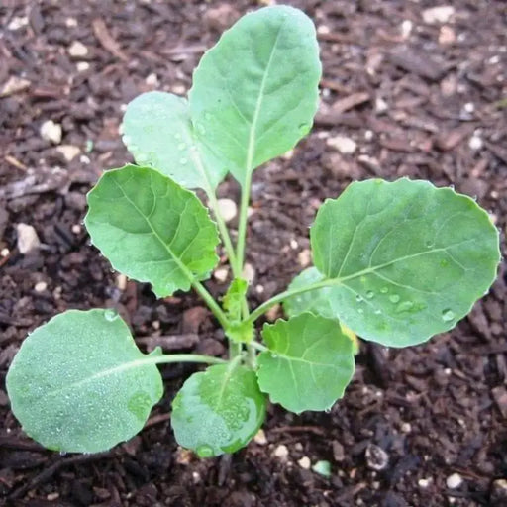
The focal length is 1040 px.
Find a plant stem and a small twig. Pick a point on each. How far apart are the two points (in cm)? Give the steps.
Plant stem: at (243, 222), depth ≈ 24.8 cm
Small twig: at (55, 468), depth ≈ 24.0 cm
Difference in the image plane ≈ 7.2 cm
Depth difference = 24.8 - 24.0 = 0.8 cm
Total distance = √(difference in the image plane² + depth difference²) = √(7.2² + 0.8²) = 7.2 cm
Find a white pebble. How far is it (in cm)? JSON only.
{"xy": [438, 14], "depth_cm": 32.7}
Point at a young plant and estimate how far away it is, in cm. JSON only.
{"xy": [173, 248], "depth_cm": 22.6}
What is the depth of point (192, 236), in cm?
22.4
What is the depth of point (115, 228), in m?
0.22
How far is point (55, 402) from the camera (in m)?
0.21
